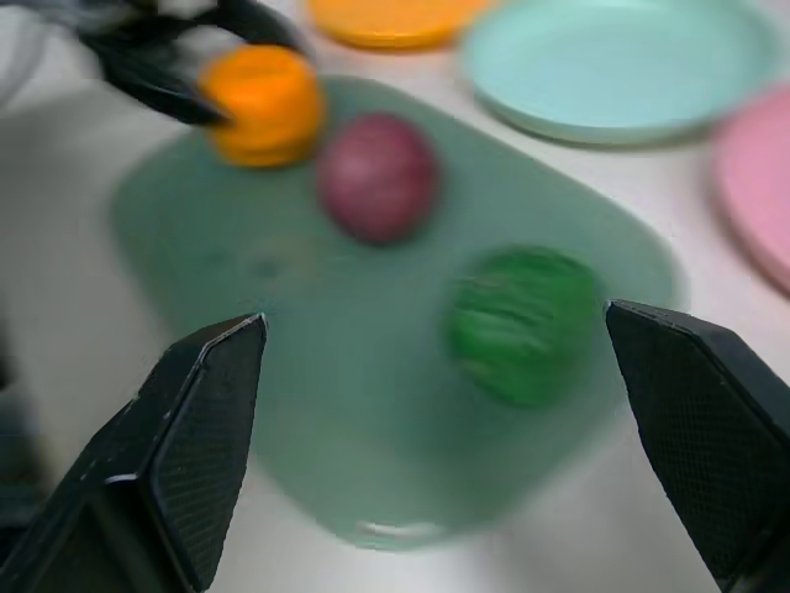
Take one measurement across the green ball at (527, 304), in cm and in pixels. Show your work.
Real size ≈ 5.7 cm
Endpoints: (487, 387), (554, 251)
Size in pixels = sqrt((554 - 487)^2 + (387 - 251)^2) = 152 px
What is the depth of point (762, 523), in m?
0.060
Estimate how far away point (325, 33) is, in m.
0.403
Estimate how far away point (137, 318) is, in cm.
24.8
